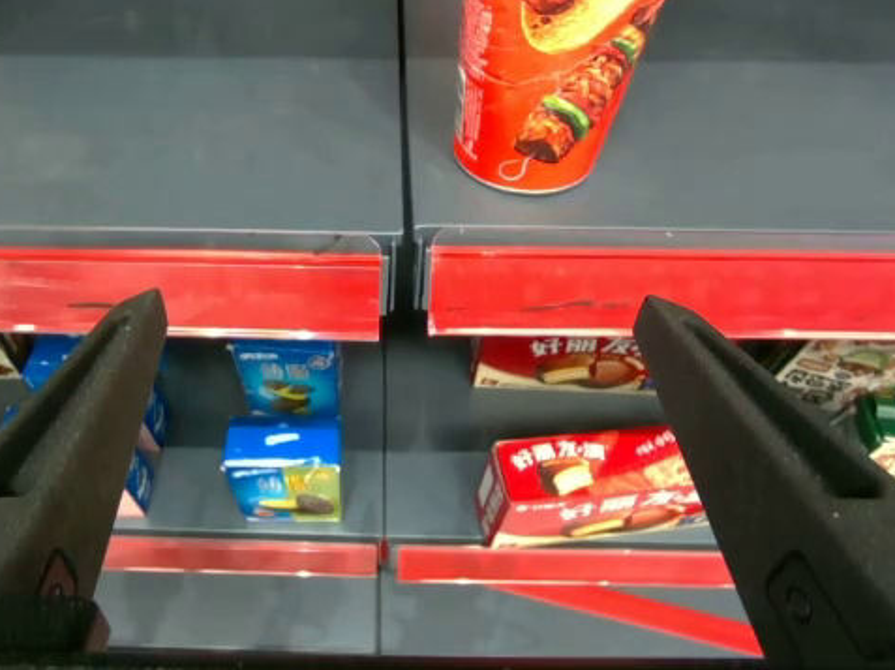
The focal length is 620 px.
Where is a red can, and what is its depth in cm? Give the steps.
Pixel: (543, 89)
Endpoints: (461, 86), (622, 96)
Size in the image = sqrt((622 - 461)^2 + (96 - 86)^2) = 161 px
Actual size: about 6.2 cm
Distance = focal length * actual size / size in the image = 620 * 6.2 / 161 = 23.9 cm
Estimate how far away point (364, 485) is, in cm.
58.7
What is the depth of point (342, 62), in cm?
33.0
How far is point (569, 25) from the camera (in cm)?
20.8
